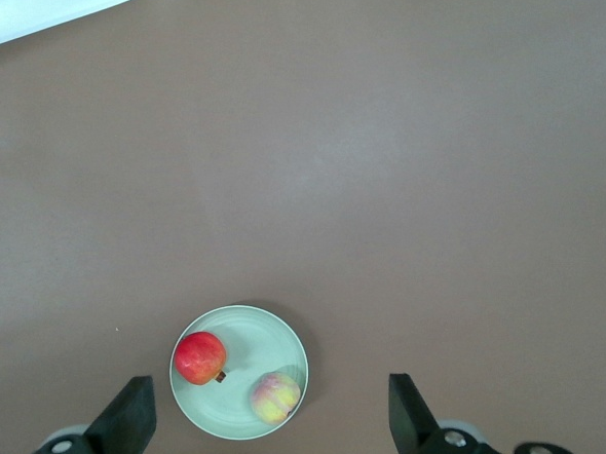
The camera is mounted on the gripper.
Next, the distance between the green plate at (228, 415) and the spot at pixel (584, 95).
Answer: 793 mm.
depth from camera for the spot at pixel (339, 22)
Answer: 650 mm.
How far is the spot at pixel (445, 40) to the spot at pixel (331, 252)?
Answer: 392 mm.
